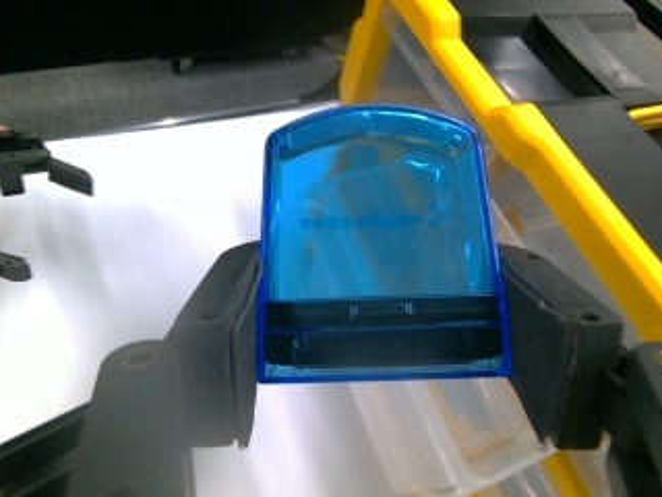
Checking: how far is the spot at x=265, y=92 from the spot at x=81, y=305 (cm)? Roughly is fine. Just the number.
125

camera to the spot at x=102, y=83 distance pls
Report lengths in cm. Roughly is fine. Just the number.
141

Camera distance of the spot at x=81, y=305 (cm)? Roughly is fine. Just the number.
43

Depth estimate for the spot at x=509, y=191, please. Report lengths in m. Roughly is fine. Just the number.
0.22

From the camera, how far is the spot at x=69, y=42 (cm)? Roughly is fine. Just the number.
131

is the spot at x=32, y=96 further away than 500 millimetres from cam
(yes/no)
Yes

